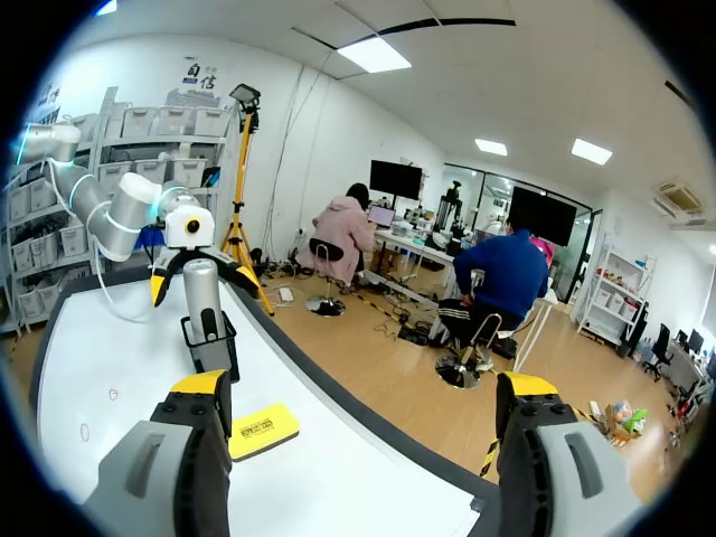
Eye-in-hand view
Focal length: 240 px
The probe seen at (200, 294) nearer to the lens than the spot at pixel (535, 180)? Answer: yes
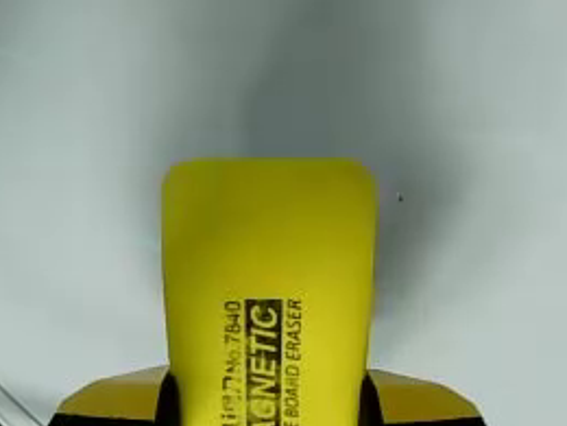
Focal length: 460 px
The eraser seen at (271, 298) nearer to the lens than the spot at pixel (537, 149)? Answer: yes
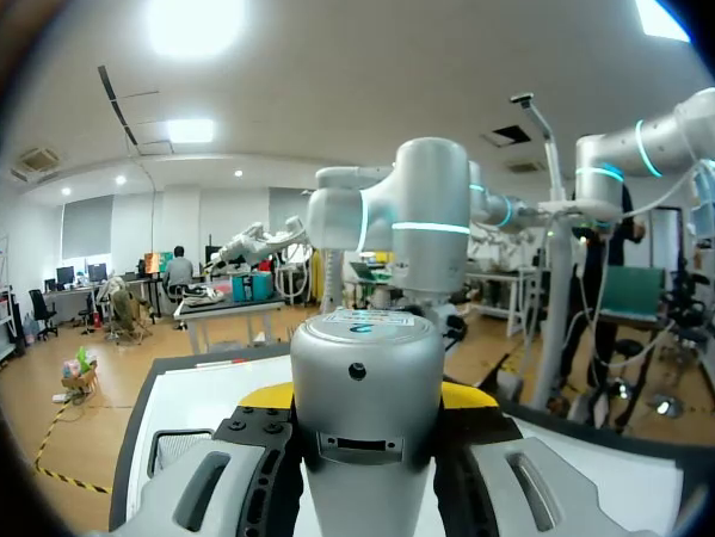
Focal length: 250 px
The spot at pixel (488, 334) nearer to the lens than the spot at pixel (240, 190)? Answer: yes
